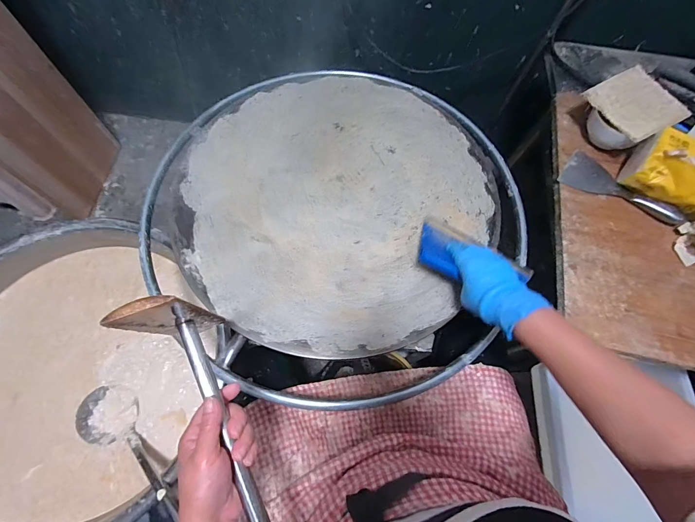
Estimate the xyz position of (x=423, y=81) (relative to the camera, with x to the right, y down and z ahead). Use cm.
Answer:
(24.0, -56.6, 104.0)

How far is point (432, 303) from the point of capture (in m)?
0.525

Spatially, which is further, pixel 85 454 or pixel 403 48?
pixel 403 48

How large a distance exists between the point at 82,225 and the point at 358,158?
605 mm

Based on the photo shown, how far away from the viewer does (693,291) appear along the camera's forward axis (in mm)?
569

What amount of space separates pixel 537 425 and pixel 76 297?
40.02 inches

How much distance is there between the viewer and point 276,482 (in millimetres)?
467

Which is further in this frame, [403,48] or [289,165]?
[403,48]

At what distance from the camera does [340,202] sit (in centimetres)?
58.8

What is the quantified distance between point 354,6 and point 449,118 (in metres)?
0.471

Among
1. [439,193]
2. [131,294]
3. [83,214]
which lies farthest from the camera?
[83,214]

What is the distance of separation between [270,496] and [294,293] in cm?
28.4

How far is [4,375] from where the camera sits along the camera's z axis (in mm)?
647

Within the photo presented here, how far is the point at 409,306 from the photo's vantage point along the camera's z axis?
52.2 cm

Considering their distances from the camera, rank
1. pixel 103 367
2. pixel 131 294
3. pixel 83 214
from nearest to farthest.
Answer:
pixel 103 367
pixel 131 294
pixel 83 214

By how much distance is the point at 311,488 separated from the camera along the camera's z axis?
0.467 m

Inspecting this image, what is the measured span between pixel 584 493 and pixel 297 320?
55.0 centimetres

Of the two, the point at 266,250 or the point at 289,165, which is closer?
the point at 266,250

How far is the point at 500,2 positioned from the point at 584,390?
957 mm

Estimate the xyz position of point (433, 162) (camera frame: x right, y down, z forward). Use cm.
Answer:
(16.4, -18.8, 62.8)

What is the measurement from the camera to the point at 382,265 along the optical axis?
54.3 centimetres

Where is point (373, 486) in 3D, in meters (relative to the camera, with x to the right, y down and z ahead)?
(0.031, 0.267, 0.392)

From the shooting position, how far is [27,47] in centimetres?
87.1
